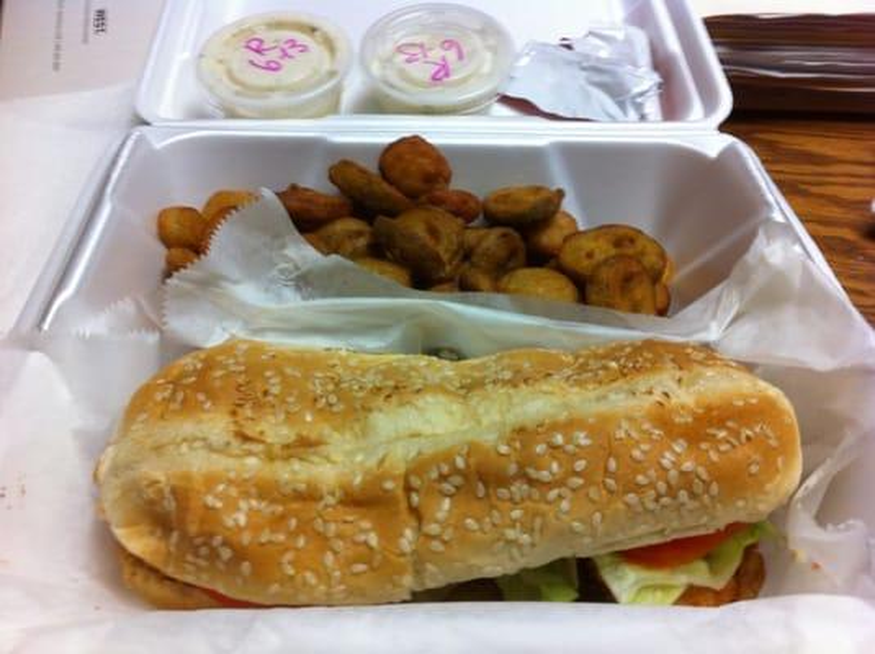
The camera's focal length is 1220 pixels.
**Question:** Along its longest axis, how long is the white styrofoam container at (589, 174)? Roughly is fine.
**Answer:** 249 mm.

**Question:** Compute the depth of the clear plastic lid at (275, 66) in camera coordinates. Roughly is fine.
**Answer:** 465 mm.

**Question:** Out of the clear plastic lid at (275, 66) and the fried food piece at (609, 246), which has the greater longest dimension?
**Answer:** The clear plastic lid.

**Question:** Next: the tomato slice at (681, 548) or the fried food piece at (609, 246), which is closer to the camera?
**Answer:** The tomato slice.

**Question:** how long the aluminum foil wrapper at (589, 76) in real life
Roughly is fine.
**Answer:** 60 mm.

